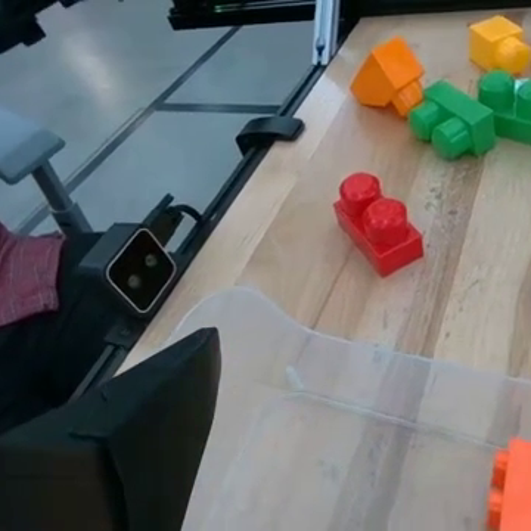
Of the orange brick at (528, 488) or the red brick at (378, 224), which one would someone be wrong to call the one on the left in this photo?
[a] the red brick
[b] the orange brick
b

In a depth map where nearer surfaces are rendered brighter, which of the red brick at (378, 224) or the orange brick at (528, 488) would appear darker?
[a] the red brick
[b] the orange brick
a

If this photo were flipped top to bottom, which half would the red brick at (378, 224) appear in, right or left?
[a] right
[b] left
a

Suppose someone pokes the orange brick at (528, 488) so it slides right in the picture; does it go away from the centre or toward the centre of the frame?
[a] away from the centre
[b] toward the centre
a

